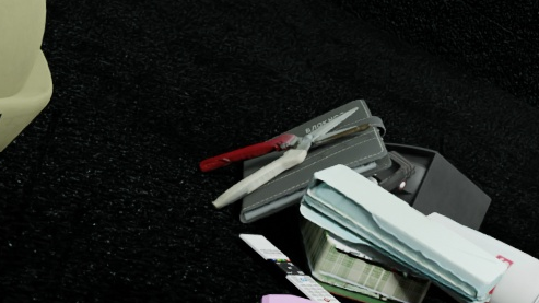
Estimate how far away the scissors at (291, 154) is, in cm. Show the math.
Edges: (200, 165), (362, 103)
True size across the view ~ 18.2 cm
Apparent size = sqrt((362 - 200)**2 + (165 - 103)**2) = 173 px
Focal length ~ 1000 px
Depth = focal length * true size / apparent size = 1000 * 18.2 / 173 = 105.2 cm
